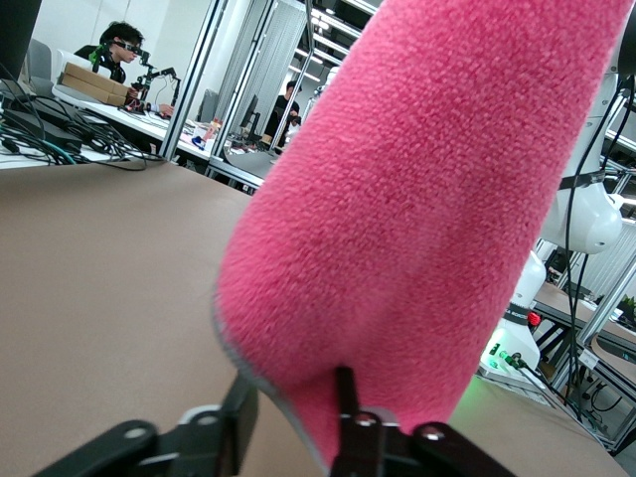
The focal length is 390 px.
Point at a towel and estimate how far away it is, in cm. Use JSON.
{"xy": [416, 198], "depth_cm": 12.9}
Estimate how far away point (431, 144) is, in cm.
12.6
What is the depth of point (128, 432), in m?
0.107
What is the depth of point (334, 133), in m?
0.125
